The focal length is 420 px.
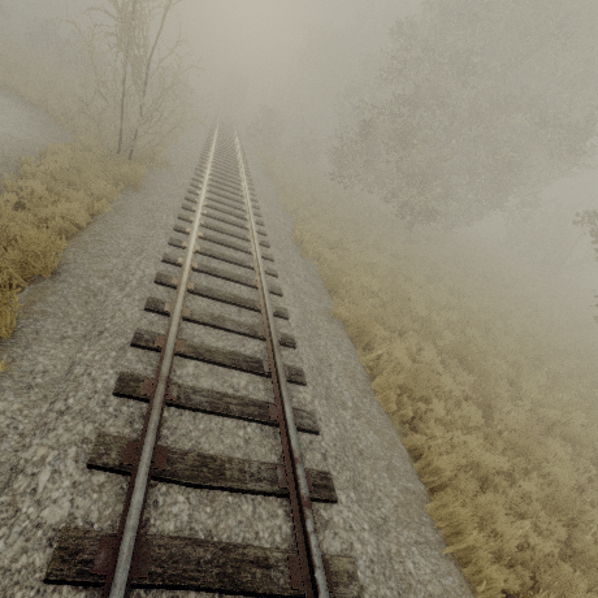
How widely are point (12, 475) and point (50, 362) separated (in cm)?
161

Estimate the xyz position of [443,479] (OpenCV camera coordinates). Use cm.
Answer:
(204, 255, 579)

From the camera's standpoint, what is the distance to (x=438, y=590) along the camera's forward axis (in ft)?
13.2

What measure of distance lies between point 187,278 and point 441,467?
16.6ft

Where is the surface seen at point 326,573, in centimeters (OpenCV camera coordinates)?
(24, 239, 350)

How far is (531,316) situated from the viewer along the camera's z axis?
16.9m

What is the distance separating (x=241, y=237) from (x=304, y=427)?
6.91m

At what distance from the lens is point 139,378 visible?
478cm

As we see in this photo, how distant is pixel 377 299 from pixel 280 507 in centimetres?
872

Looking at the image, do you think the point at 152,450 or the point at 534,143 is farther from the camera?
the point at 534,143

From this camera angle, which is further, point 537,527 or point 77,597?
point 537,527

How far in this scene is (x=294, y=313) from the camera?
26.9ft

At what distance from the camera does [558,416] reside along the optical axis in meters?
9.10

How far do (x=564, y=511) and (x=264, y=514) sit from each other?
5185mm

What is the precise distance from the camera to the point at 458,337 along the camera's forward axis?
11.7 meters

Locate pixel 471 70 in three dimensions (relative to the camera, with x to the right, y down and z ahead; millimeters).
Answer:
(7438, -9832, 18744)

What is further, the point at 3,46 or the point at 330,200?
the point at 3,46

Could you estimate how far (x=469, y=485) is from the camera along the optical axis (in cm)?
587

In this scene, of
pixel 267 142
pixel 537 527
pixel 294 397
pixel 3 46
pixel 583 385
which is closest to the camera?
pixel 294 397

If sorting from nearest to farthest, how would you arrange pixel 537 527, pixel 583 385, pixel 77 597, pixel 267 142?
pixel 77 597, pixel 537 527, pixel 583 385, pixel 267 142

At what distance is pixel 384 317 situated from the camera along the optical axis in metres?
10.8
